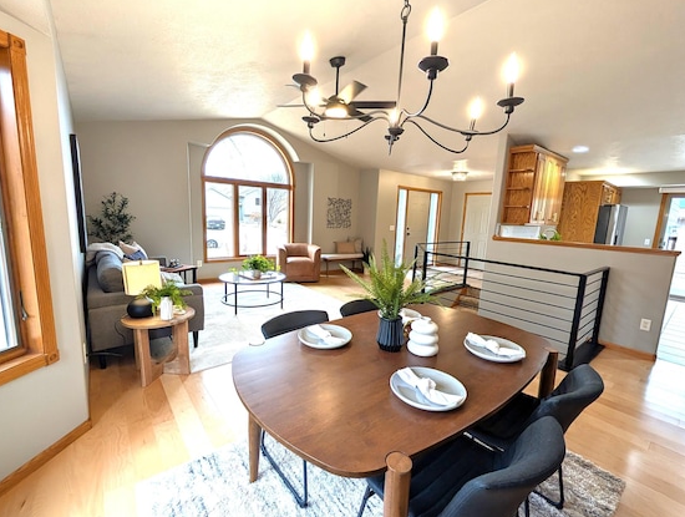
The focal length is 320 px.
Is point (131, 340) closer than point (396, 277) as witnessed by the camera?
No

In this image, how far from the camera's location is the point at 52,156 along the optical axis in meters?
1.70

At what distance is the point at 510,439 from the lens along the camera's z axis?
1356 millimetres

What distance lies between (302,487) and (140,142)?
5286 mm

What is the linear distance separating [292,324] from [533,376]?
1261 mm

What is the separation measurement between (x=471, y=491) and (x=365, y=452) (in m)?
0.28

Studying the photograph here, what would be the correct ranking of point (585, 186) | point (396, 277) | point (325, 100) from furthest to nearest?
point (585, 186)
point (325, 100)
point (396, 277)

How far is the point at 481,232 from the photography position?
7.98m

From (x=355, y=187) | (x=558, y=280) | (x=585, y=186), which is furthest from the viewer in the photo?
(x=355, y=187)

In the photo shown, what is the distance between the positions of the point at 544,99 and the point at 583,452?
3135 millimetres

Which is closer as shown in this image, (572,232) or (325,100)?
(325,100)

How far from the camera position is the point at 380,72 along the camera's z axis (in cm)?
334

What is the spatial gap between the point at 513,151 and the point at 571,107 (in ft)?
2.77

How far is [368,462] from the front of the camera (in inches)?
33.4

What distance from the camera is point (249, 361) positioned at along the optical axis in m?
1.37

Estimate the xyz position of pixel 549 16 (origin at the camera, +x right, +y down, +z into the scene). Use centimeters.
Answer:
(151, -175, 229)

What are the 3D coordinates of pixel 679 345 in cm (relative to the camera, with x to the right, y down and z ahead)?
(395, 102, 358)

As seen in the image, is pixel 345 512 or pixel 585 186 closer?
pixel 345 512

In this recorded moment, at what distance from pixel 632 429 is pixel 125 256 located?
536 centimetres

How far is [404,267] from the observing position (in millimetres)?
1471

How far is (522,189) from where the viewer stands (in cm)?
402

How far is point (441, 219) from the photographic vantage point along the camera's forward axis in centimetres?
855

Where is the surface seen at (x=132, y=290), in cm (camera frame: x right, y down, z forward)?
(-149, 23, 231)
